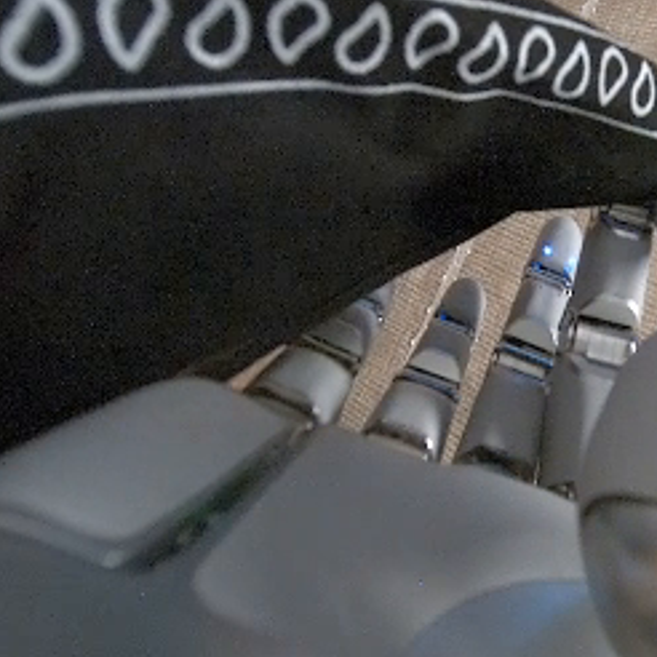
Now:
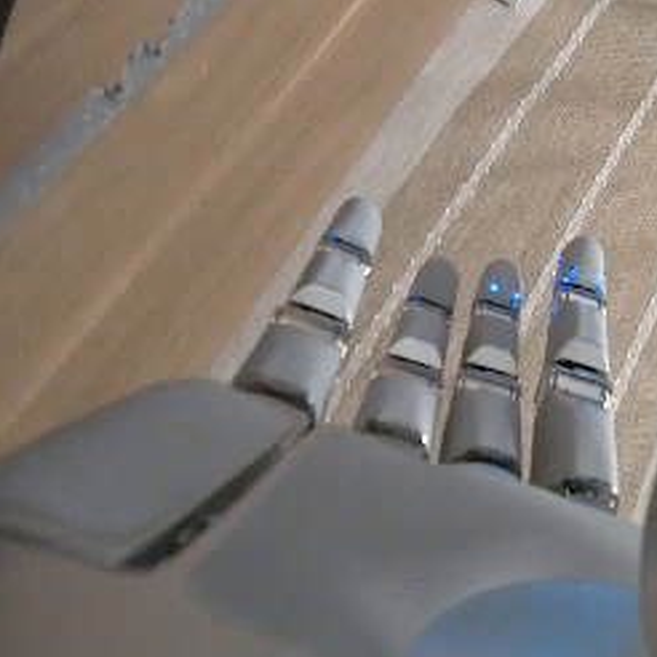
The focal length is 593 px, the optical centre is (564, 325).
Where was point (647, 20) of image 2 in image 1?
out of view
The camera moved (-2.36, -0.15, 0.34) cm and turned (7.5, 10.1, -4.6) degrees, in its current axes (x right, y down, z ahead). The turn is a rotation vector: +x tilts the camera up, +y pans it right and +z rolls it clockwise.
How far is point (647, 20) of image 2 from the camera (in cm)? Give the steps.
Match in image 1: out of view, so can't triangulate
Depth: about 73.6 cm
